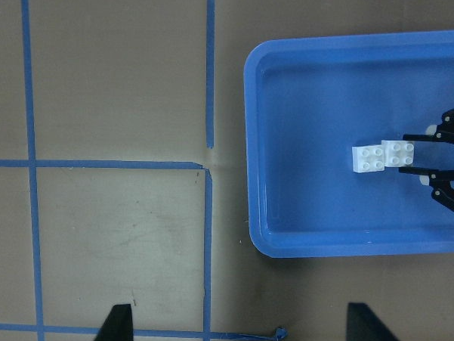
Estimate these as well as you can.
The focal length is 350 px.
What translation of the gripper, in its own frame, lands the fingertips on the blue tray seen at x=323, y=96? 12.7 cm to the right, 13.5 cm up, 30.2 cm forward
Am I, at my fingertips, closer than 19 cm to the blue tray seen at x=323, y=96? No
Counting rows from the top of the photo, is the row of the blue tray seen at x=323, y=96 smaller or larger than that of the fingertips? Smaller
